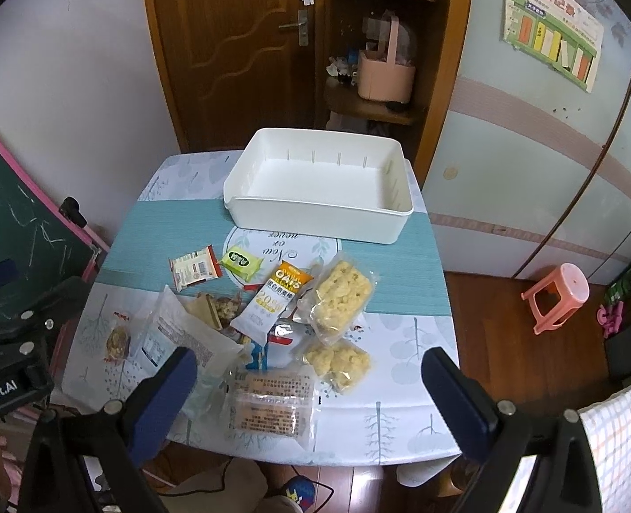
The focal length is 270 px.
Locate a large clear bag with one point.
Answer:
[180, 338]

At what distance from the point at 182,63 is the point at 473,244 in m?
1.67

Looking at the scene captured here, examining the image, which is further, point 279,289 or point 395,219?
point 395,219

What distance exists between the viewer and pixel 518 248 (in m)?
1.01

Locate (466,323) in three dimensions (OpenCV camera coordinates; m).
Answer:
(0.686, 0.295, 1.064)

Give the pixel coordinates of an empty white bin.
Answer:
[322, 186]

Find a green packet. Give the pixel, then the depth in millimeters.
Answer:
(242, 262), 414 millimeters

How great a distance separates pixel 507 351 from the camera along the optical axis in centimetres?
97.2

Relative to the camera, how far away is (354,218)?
414 mm

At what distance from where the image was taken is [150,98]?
104.4 cm

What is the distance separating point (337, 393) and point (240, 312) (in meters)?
0.17

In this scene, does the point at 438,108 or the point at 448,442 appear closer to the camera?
the point at 448,442

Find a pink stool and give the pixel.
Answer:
[556,293]

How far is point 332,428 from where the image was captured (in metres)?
0.29

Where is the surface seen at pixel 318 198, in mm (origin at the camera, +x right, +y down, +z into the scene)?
(6, -116, 533)

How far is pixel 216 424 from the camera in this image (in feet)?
0.93

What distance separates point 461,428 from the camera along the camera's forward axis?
2.64 inches

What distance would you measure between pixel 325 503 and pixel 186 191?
3.427 ft

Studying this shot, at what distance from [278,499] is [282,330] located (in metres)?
0.68

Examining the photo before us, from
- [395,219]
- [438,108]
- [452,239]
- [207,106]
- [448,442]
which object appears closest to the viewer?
[448,442]

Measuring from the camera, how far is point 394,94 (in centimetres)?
73.6

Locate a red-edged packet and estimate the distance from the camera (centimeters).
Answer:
[195, 267], 41.1 centimeters
